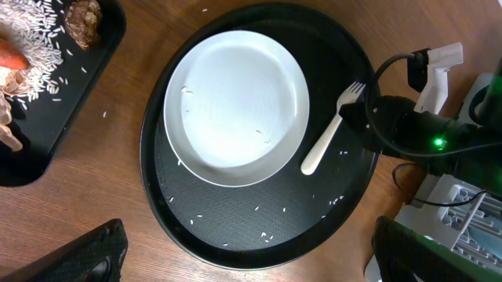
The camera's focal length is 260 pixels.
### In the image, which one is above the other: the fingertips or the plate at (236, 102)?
the plate at (236, 102)

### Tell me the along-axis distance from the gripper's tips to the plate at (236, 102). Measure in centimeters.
23.7 cm

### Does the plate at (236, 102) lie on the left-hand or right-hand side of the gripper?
left

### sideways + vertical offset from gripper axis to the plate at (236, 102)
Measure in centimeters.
2.0 cm left; 2.4 cm down

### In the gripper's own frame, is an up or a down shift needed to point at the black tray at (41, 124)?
down

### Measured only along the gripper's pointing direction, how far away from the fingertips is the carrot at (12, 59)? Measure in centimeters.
15.6 cm

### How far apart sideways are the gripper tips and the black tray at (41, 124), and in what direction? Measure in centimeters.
20.5 cm left

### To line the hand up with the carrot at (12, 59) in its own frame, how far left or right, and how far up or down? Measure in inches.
8.1 in left; 1.6 in up

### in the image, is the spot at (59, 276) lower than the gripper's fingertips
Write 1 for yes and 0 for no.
1

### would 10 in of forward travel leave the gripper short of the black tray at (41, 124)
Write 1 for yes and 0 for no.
0

